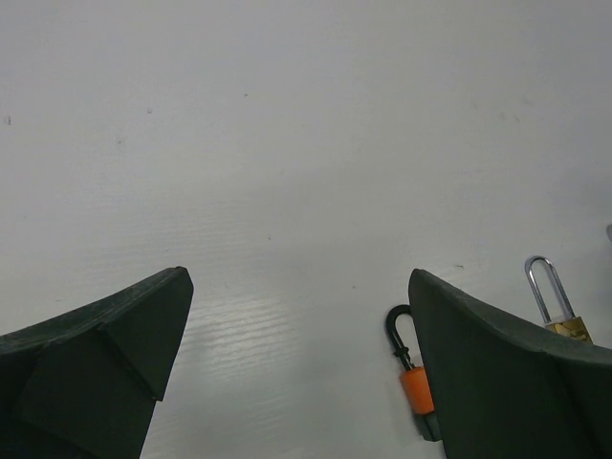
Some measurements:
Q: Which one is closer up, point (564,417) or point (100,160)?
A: Point (564,417)
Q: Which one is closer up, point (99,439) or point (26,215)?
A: Point (99,439)
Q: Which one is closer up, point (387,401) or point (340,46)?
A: Point (387,401)
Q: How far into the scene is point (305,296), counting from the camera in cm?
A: About 26.1 centimeters
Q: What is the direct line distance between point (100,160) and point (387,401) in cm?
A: About 25.9 centimeters
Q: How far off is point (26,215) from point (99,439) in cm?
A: About 21.0 centimeters
